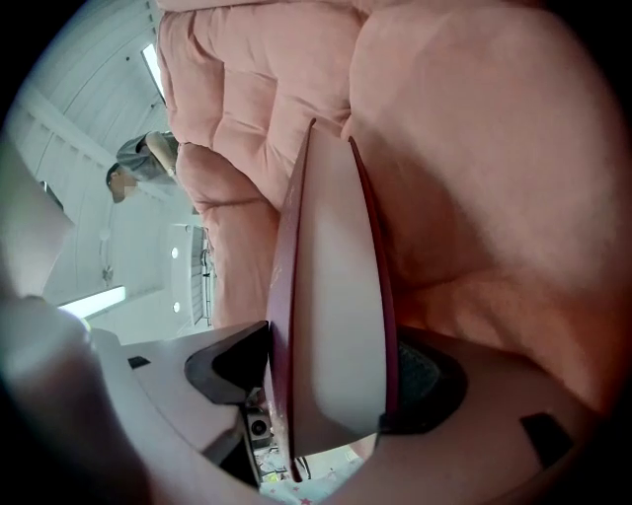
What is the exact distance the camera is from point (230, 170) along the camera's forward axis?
31.3 centimetres

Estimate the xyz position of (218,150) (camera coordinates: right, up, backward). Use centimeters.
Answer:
(-24.4, 25.0, -28.3)

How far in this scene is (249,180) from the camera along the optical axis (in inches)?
12.60

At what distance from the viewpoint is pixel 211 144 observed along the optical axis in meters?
0.271

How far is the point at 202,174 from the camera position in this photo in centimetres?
30.5

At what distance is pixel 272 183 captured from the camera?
0.892 feet

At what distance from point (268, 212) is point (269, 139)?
15.4cm

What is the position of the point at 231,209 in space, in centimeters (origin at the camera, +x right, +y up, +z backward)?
(-21.0, 10.3, -32.5)

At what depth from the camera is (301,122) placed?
15.9cm

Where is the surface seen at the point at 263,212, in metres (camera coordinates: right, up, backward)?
(-0.126, 0.090, -0.323)

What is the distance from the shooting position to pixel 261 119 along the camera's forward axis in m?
0.198

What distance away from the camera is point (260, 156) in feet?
0.817

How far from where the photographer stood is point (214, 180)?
310 mm
